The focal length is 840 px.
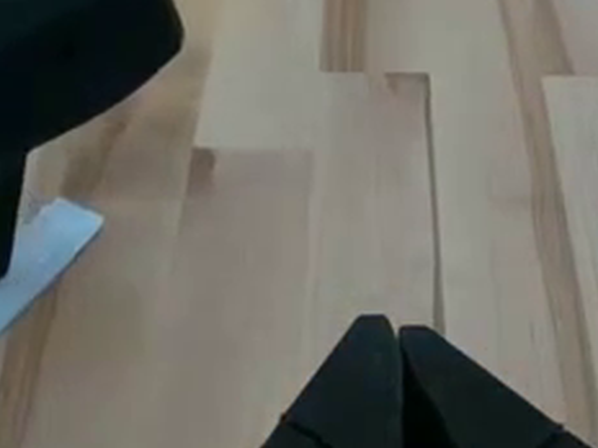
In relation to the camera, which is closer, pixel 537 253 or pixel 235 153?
pixel 537 253

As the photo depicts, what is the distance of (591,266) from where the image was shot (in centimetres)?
26.7

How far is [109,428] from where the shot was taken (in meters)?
0.237

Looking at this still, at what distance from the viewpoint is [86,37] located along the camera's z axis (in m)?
0.164

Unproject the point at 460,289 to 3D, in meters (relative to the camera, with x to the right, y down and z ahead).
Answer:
(0.051, 0.021, 0.263)

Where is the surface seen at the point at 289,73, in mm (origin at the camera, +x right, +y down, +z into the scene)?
(-3, -60, 330)

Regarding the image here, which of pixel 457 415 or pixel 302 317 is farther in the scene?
pixel 302 317

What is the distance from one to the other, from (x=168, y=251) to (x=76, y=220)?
0.035m

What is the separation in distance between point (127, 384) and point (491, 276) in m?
0.117

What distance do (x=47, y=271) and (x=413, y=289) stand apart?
0.386 feet

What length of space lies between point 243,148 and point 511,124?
3.93 inches

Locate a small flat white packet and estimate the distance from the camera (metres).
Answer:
[34, 253], 0.277 metres

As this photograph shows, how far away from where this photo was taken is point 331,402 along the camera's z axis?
81mm

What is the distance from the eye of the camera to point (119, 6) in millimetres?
168

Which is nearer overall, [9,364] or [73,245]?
[9,364]

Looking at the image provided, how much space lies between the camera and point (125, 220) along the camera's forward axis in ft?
0.934

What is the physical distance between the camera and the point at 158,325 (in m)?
0.258

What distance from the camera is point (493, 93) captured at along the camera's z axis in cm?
31.9
